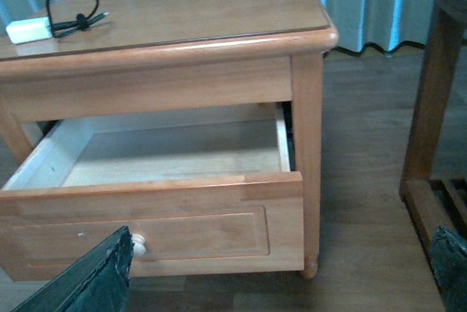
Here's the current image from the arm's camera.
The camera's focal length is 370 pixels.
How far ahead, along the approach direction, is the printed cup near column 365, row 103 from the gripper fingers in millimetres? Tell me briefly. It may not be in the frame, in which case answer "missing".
missing
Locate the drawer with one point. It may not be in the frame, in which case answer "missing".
column 189, row 221
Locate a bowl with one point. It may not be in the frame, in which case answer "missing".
missing
